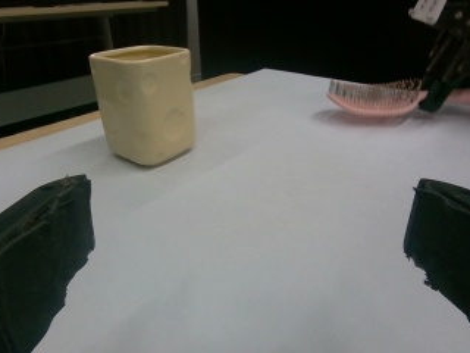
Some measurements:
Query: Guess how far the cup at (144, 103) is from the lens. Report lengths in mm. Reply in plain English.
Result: I'd say 299 mm.
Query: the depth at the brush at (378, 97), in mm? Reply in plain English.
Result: 436 mm or so.
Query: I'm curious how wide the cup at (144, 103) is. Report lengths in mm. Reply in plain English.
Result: 96 mm
